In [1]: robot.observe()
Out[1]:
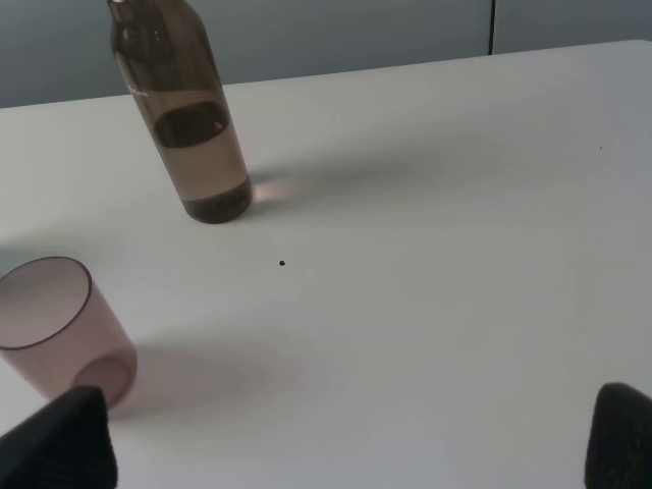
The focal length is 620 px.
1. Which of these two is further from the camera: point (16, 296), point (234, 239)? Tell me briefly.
The more distant is point (234, 239).
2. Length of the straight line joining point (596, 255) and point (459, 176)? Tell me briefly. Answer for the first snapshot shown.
They're about 132mm apart.
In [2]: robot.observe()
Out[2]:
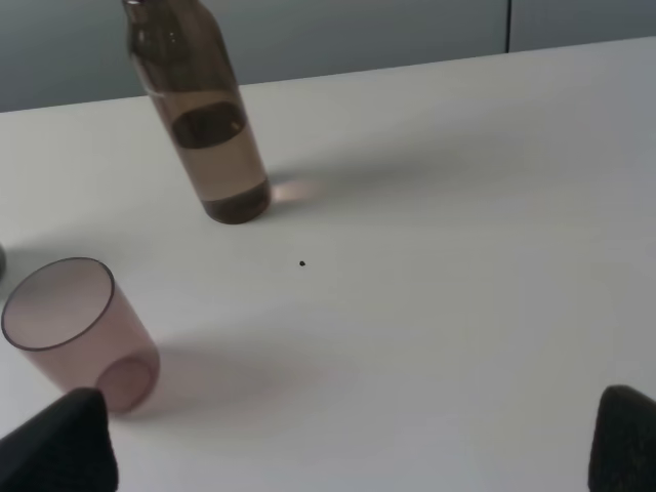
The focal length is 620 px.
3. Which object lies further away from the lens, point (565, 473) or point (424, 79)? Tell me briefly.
Point (424, 79) is further away.
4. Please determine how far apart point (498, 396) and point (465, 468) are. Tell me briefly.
About 53mm, straight-line.
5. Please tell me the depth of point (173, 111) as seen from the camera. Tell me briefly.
Point (173, 111) sits about 455mm away.
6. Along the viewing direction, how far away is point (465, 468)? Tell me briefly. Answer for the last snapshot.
369mm from the camera.
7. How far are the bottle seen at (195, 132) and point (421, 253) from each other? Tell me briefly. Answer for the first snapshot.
197mm or so.
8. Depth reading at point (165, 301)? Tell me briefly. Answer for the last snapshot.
It's about 489mm away.
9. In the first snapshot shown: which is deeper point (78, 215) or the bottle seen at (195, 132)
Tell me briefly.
Looks like point (78, 215).
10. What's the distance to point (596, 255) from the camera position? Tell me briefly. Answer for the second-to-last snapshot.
Estimated at 466mm.
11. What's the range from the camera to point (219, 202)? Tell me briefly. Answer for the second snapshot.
It's 524mm away.
